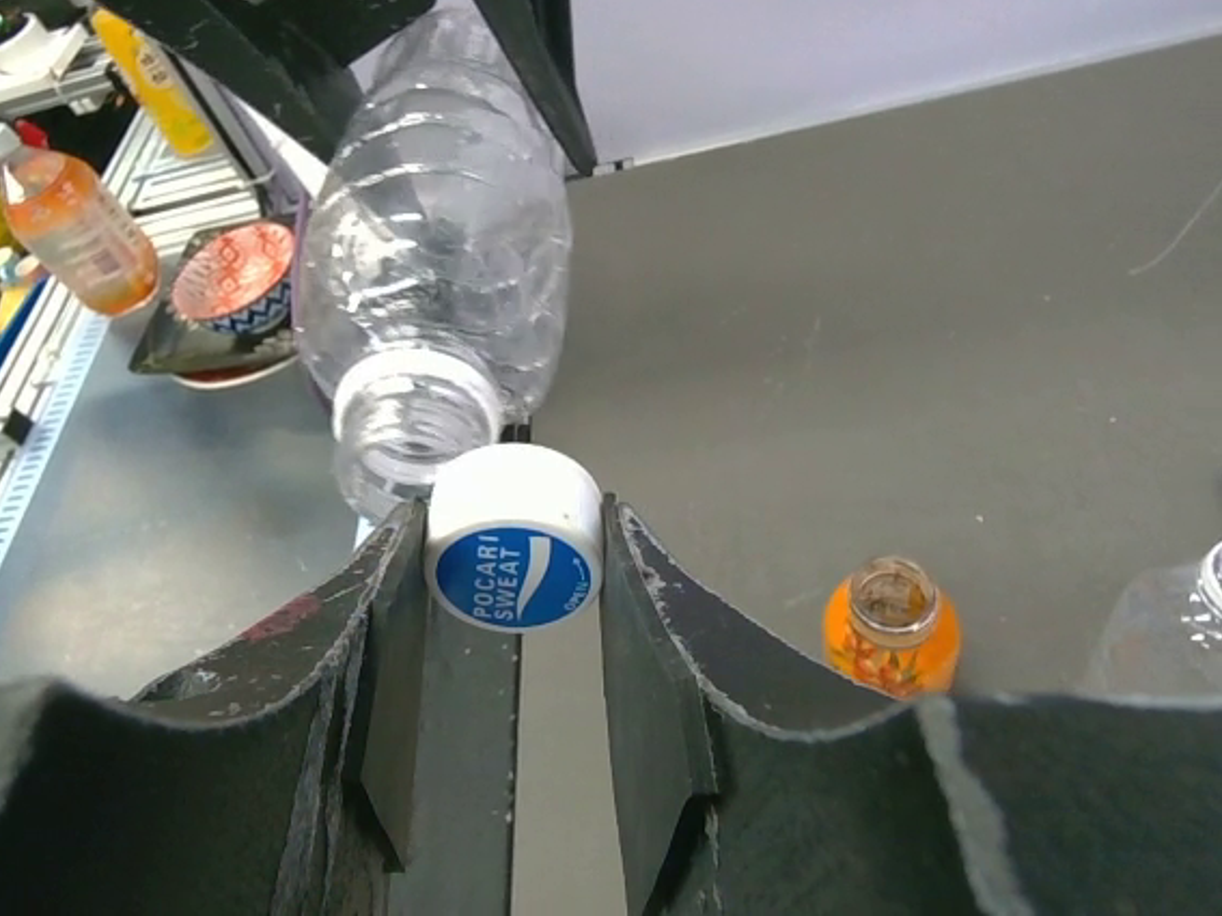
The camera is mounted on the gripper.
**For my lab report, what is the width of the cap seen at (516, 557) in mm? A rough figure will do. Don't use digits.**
twenty-seven millimetres

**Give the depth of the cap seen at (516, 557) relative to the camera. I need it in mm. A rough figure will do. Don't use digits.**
one hundred thirty-one millimetres

